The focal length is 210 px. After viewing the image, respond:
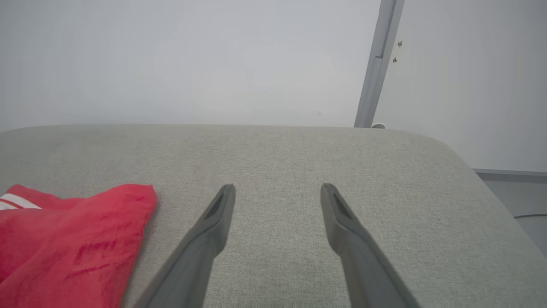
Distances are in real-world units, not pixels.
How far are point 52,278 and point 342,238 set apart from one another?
228 millimetres

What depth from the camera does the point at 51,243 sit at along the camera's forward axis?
169 mm

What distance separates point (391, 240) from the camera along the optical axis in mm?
221

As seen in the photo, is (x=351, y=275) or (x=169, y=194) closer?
(x=351, y=275)

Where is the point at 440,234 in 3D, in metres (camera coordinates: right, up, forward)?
(0.185, -0.088, 0.225)

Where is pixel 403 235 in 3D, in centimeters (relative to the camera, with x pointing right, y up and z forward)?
(14.2, -8.9, 22.5)

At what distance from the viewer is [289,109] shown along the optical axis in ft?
1.96

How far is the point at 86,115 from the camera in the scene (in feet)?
2.02

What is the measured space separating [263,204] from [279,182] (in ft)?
0.14

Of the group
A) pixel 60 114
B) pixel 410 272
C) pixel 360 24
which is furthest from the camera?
pixel 60 114

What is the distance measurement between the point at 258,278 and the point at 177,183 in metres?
0.17

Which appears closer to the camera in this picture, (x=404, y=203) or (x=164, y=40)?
(x=404, y=203)

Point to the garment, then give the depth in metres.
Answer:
(72, 239), 0.176 metres

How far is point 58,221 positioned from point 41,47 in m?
0.60

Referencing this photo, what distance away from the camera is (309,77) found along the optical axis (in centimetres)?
54.7

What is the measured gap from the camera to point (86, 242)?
0.18 meters

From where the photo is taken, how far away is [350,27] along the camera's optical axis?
48.2 centimetres

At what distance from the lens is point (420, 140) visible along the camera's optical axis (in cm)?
38.6
